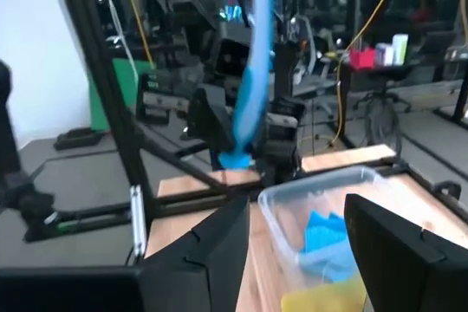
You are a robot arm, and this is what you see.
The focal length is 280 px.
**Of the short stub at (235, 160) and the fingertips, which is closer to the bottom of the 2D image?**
The fingertips

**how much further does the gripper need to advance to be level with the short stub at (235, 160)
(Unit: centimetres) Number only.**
14.6

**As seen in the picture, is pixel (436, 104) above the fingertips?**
Yes

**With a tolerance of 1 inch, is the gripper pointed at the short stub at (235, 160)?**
No

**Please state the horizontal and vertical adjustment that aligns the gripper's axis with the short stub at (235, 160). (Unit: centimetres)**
left: 4.8, down: 4.0

